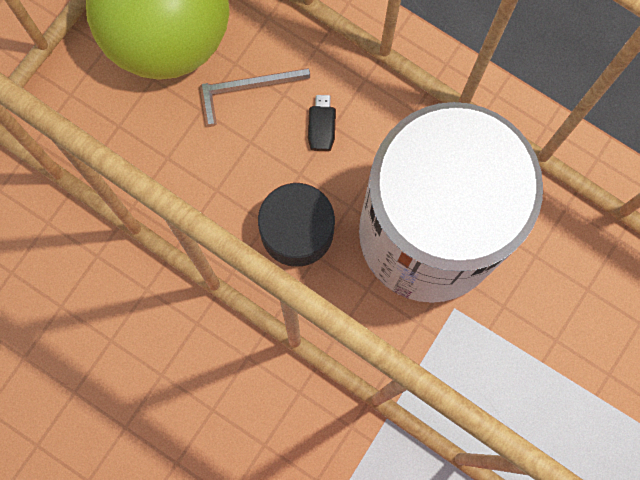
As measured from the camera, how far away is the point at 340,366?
1.731 feet

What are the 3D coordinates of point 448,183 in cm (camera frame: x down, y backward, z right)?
(-2.4, -44.3, 5.4)

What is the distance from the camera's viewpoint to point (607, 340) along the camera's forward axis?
0.541m

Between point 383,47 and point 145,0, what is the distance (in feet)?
0.413

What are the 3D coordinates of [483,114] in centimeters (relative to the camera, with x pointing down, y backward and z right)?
(-5.4, -44.8, 7.0)

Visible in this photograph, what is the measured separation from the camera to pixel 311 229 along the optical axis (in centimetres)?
52.2

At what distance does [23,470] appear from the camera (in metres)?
0.527

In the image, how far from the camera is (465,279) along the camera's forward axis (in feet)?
1.531

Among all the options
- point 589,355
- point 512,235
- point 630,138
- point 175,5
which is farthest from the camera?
point 630,138

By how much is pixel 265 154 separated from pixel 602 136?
0.181 meters

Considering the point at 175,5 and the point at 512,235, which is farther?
the point at 175,5

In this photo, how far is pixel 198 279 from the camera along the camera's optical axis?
53.5 centimetres

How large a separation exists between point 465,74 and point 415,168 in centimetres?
14.3

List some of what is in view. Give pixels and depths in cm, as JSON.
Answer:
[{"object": "hex key", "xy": [244, 84], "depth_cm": 56.0}, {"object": "plug", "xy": [321, 124], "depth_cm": 55.4}]

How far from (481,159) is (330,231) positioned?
104 millimetres

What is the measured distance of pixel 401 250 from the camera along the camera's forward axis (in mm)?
442

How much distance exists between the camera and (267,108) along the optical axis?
0.564m

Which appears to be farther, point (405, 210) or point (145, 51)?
point (145, 51)
